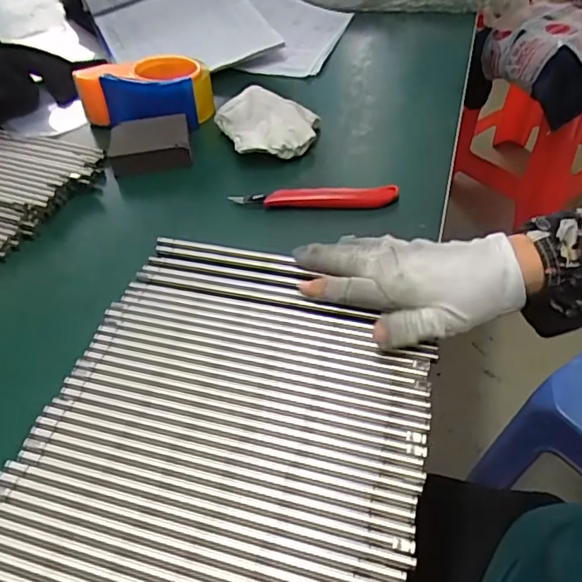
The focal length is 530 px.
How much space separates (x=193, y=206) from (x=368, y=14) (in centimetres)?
48.2

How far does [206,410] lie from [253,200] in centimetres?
22.2

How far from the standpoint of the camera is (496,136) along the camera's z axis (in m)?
1.68

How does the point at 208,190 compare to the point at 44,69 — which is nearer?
the point at 208,190

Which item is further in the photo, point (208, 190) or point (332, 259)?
point (208, 190)

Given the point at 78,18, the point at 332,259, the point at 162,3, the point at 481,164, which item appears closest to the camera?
the point at 332,259

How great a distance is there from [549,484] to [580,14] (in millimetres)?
1136

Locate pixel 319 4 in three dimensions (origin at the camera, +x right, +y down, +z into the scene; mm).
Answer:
(43, -434, 804)

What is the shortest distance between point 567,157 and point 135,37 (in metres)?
1.17

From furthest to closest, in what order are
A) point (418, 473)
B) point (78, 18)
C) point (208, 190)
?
1. point (78, 18)
2. point (208, 190)
3. point (418, 473)

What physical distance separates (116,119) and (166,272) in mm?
258

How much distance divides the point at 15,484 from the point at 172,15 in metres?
0.67

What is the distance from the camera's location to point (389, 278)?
381 millimetres

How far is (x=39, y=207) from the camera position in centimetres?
49.3

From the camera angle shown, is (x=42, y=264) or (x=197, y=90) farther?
(x=197, y=90)

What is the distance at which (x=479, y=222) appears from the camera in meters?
1.49

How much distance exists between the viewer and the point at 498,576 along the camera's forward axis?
41.3 cm

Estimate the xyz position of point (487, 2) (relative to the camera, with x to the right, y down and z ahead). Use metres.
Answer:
(0.276, -0.406, 0.748)

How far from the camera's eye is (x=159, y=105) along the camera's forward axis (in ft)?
1.91

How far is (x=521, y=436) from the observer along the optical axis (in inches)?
28.26

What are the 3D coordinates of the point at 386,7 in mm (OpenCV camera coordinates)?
(143, -424, 793)

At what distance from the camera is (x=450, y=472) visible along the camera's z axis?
1113 mm

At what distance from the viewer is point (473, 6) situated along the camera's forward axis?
2.453 feet
